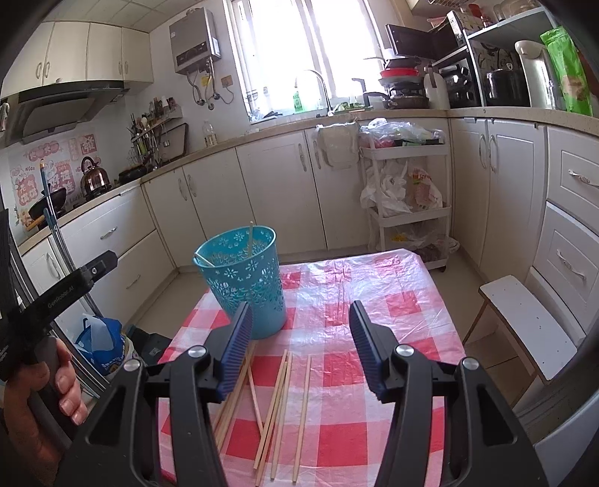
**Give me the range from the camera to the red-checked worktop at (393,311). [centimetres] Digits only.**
35.4

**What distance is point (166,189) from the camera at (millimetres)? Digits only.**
1243

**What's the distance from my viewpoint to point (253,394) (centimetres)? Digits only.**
26.7

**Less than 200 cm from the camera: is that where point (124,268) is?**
Yes.

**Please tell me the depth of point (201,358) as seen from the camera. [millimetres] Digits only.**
71

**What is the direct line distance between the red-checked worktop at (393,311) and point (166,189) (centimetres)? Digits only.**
143.3

